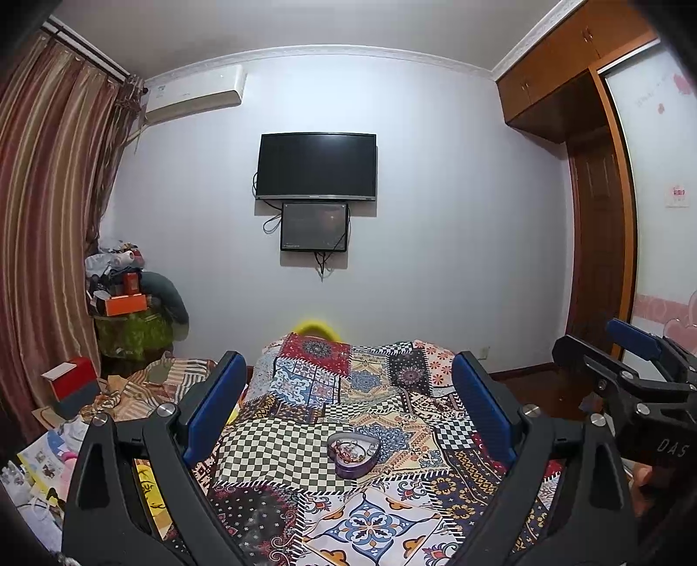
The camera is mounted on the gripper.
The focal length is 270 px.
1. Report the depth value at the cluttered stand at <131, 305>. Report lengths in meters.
Its depth is about 1.15 metres.
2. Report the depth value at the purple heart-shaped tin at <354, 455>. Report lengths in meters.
Its depth is about 0.40 metres.
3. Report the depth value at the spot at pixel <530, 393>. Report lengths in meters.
Its depth is about 1.55 metres.
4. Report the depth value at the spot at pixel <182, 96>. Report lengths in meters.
Its depth is about 1.31 metres.
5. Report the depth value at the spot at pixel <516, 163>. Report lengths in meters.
Its depth is about 1.62 metres.
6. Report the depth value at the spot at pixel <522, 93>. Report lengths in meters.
Its depth is about 1.25 metres.
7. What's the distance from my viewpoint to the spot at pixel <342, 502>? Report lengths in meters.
About 0.30 metres.
